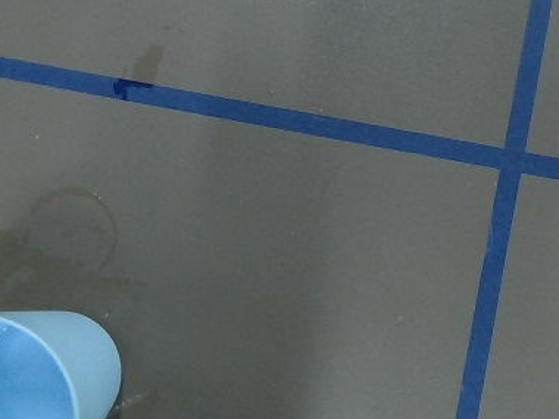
<question>Estimate the real-world distance between the spot at (169, 155) and the spot at (456, 357). No need to be exact. Answer in a sentence.</question>
<answer>The distance separating the spot at (169, 155) and the spot at (456, 357) is roughly 17 centimetres.</answer>
<question>how far the spot at (371, 349) from the spot at (180, 165)
No need to be exact. Answer in a sentence.</question>
<answer>A straight line from the spot at (371, 349) to the spot at (180, 165) would be 12 centimetres long.</answer>
<question>does the spot at (180, 165) sit further than 55 centimetres away from the lens
(yes/no)</question>
<answer>No.</answer>
<question>What's the depth to the spot at (371, 349)? No need to be exact. Answer in a sentence.</question>
<answer>From the viewpoint of this photo, the spot at (371, 349) is 32 centimetres away.</answer>
<question>Estimate depth: the spot at (296, 288). No need to be exact. Answer in a sentence.</question>
<answer>The picture puts the spot at (296, 288) at a depth of 32 centimetres.</answer>
<question>What is the distance between the camera and the spot at (169, 155)? No need to be exact. Tell me briefly.</question>
<answer>The spot at (169, 155) is at a depth of 32 centimetres.</answer>
<question>Say the depth of the spot at (456, 357). No need to be exact. Answer in a sentence.</question>
<answer>In this image, the depth of the spot at (456, 357) is roughly 32 centimetres.</answer>
<question>Where along the depth axis is the spot at (58, 191), counting from the camera? No need to be exact. Answer in a sentence.</question>
<answer>In this image, the depth of the spot at (58, 191) is roughly 33 centimetres.</answer>
